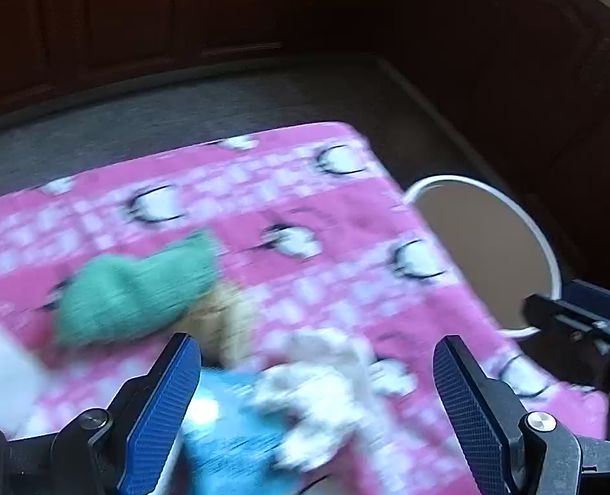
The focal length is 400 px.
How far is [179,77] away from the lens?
1.25 m

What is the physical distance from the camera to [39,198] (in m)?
0.32

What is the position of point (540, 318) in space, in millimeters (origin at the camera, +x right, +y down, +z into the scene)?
(126, 39, 186)

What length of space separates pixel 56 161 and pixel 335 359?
1.10 meters

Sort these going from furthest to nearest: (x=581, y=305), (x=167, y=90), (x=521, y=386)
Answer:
(x=167, y=90)
(x=521, y=386)
(x=581, y=305)

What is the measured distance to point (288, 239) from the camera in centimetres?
35.0

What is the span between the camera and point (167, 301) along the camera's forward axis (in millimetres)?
264

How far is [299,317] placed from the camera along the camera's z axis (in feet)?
1.02

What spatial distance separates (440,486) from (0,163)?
52.11 inches

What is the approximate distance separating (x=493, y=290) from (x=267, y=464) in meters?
0.56

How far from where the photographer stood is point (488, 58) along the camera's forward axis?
3.617 ft

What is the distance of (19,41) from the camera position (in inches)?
32.10

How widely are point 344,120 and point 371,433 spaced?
48.73 inches

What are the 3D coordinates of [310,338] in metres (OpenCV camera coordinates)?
(0.004, 0.065, 0.278)

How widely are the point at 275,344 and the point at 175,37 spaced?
116.5 centimetres

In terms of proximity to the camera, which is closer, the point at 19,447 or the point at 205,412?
the point at 19,447

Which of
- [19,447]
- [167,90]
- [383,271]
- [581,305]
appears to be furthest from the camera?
[167,90]

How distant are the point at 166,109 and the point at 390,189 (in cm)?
103.9

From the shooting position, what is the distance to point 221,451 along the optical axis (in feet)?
0.68

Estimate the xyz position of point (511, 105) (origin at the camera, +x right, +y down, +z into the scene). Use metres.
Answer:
(0.652, -0.452, 1.095)

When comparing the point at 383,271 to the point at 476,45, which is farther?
the point at 476,45

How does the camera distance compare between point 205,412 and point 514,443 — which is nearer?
point 514,443

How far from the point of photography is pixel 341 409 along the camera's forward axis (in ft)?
0.80
